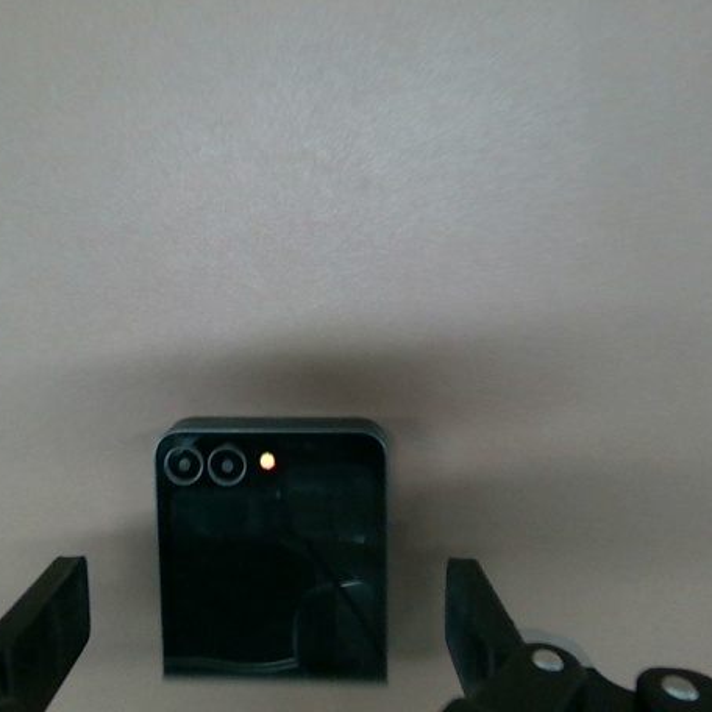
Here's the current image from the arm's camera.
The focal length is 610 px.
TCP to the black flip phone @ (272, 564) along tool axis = 8 mm
